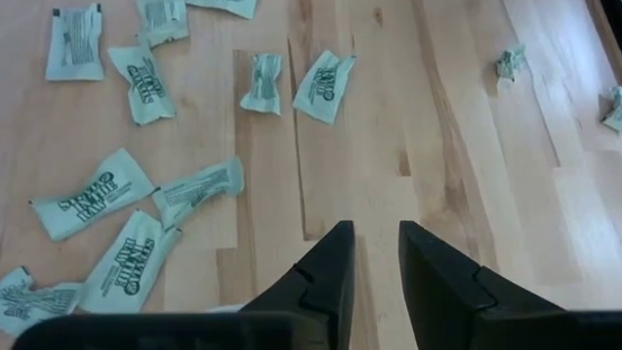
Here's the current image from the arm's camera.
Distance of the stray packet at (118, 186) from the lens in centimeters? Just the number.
23.2

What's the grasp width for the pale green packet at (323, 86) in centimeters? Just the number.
3.4

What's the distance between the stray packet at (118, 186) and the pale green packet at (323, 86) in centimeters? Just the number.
15.9

